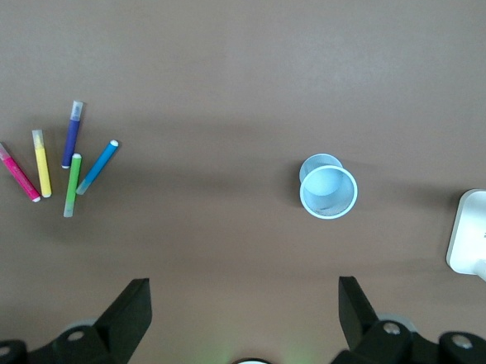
Q: Along the approach vector, what's the offset from the TCP to the light blue cup seen at [329, 188] in inches? Digits only.
A: 16.6
Q: how far left or right do the fingers have to go to be in line with the light blue cup seen at [329, 188]
In inches, please. Digits only. Use signs: + is right.
A: +5.1
